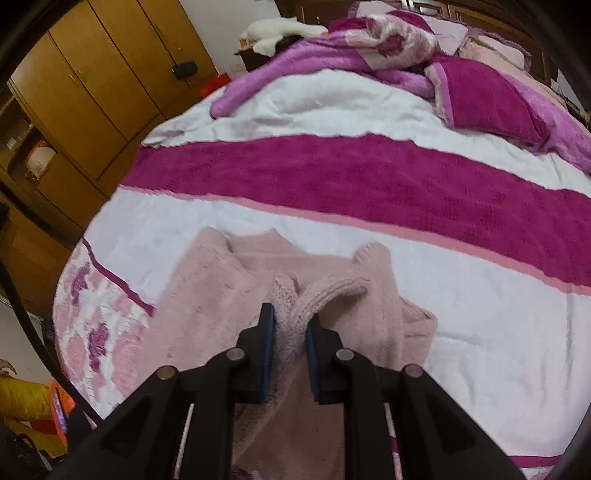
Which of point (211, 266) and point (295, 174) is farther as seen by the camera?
point (295, 174)

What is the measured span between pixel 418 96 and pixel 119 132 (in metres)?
1.911

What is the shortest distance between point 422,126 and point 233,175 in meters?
0.342

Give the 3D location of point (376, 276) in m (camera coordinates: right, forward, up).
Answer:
(0.068, 0.160, -0.018)

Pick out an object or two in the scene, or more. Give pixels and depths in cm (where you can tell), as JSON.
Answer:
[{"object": "white plush toy", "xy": [277, 31]}, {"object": "yellow sleeve", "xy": [22, 398]}, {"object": "sweater", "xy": [221, 314], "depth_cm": 17.5}]

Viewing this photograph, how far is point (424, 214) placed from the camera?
0.214 m

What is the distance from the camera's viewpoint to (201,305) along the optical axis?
0.189m

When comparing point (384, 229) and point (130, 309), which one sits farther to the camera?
point (130, 309)

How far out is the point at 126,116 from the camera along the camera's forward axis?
120.8 cm

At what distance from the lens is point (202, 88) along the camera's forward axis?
1668 millimetres

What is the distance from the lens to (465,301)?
161 mm

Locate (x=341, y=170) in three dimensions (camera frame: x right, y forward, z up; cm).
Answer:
(7.5, 28.3, 11.0)

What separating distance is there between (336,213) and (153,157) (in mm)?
606

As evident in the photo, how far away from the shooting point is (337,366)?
70 millimetres

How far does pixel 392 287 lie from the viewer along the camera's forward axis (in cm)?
15.2

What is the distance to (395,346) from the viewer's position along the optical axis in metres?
0.132

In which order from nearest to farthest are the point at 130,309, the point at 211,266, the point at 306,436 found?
the point at 306,436 < the point at 211,266 < the point at 130,309

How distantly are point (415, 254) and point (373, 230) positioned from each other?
0.052m
